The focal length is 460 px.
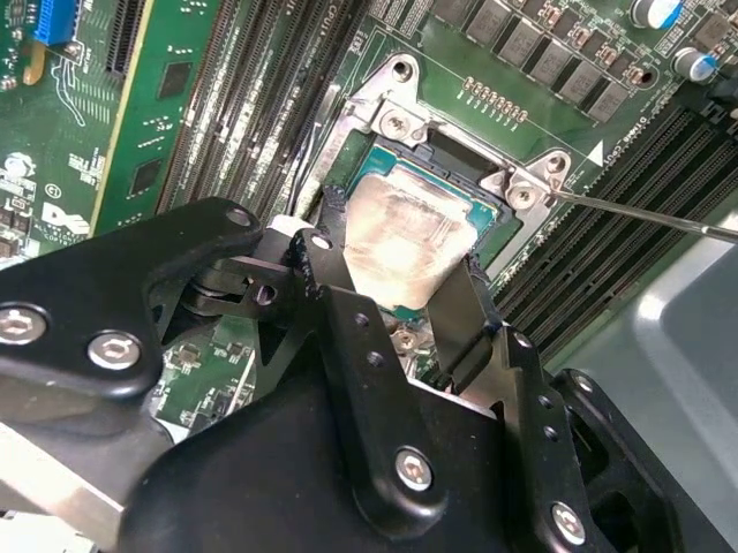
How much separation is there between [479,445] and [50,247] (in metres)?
0.162

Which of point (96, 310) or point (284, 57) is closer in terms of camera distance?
point (96, 310)

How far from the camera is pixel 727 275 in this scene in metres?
0.148

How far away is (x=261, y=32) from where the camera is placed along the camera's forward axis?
12.1 cm

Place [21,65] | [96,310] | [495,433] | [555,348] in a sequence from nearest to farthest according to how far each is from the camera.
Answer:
[96,310], [495,433], [21,65], [555,348]

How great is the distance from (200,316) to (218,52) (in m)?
0.074

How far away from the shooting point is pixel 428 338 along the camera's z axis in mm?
178

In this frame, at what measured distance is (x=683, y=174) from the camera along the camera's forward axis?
14.1 centimetres

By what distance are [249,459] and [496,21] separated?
0.117 meters

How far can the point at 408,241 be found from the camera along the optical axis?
14.5 centimetres

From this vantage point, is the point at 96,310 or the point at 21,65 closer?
the point at 96,310

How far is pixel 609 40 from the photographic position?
0.399 feet

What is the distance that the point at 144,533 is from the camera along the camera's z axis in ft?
0.157

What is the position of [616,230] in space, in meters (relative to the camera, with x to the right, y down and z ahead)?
(0.084, -0.015, 0.154)

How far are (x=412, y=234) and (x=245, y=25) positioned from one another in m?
0.075

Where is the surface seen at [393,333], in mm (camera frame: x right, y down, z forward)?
(10, 22, 174)

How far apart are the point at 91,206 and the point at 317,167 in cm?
7.9

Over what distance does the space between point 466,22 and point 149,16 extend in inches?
3.00

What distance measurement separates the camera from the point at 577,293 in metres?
0.169

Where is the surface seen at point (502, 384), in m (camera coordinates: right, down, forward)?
(0.030, 0.024, 0.101)

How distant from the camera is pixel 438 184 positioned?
0.141 meters

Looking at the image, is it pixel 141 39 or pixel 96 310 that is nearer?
pixel 96 310

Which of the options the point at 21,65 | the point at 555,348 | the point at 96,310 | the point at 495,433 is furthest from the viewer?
the point at 555,348
